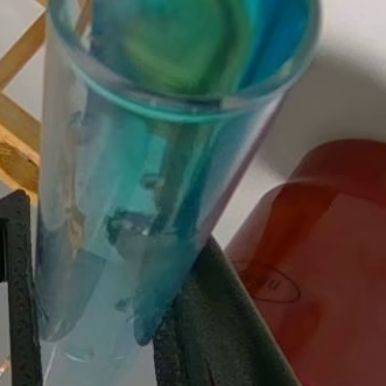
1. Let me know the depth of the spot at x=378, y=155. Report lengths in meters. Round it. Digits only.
0.27
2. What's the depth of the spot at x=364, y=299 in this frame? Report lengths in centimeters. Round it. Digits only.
24
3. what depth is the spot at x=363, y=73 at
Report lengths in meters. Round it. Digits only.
0.25
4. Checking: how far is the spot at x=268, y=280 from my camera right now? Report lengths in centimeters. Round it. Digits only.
24
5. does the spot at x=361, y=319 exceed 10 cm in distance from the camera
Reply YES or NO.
YES
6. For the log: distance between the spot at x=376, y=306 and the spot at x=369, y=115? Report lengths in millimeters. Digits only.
64
